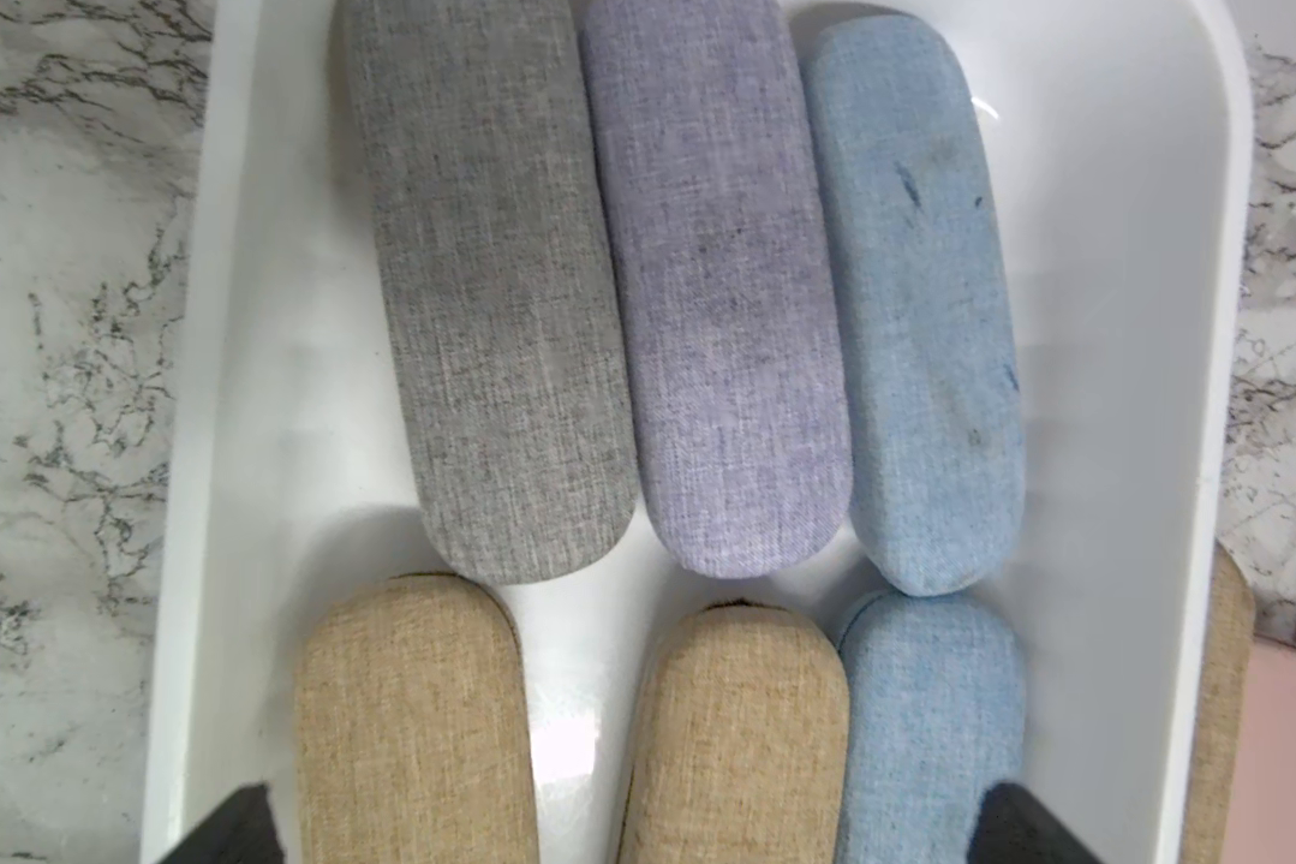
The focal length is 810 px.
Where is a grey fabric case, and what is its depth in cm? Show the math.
Location: (460, 34)
Endpoints: (380, 267), (605, 229)
Size in pixels = √((605 − 380)² + (267 − 229)²) = 228 px
Physical size ≈ 5.6 cm
Depth = focal length × physical size / size in pixels = 810 × 5.6 / 228 = 19.9 cm
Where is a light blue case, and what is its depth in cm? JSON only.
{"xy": [893, 119], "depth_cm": 22.1}
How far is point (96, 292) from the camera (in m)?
0.21
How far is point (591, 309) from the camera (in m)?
0.20
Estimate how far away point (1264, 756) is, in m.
0.27
